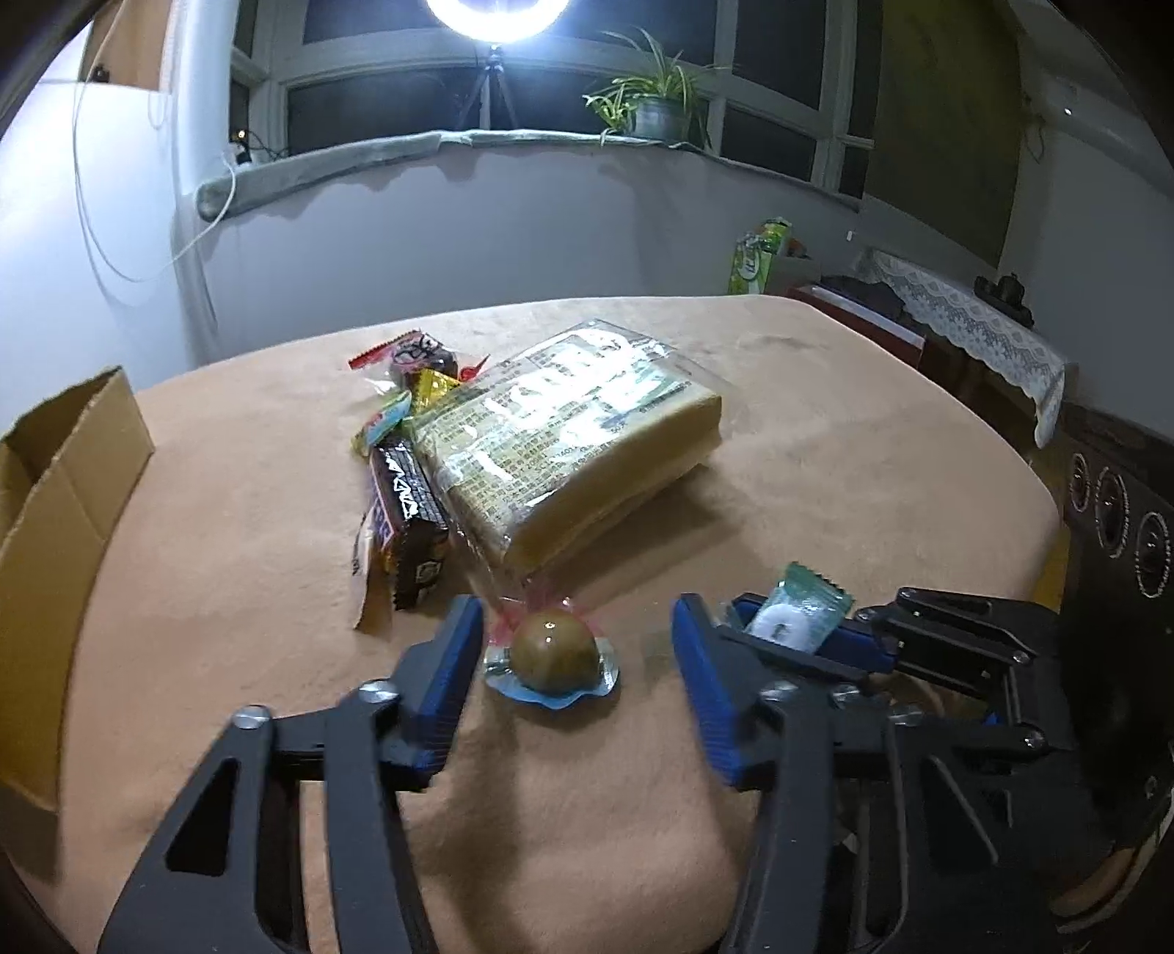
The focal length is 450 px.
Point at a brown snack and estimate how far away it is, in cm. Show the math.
Pixel: (552, 647)
Edge pixels: (510, 652), (598, 652)
Size in pixels = 598 − 510 = 88 px
Real size ≈ 2.5 cm
Depth = focal length × real size ÷ size in pixels = 450 × 2.5 ÷ 88 = 12.8 cm
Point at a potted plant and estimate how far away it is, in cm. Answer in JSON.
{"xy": [658, 104], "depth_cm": 61.3}
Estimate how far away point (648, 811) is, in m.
0.10
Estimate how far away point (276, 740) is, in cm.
6.1
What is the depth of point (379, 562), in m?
0.14
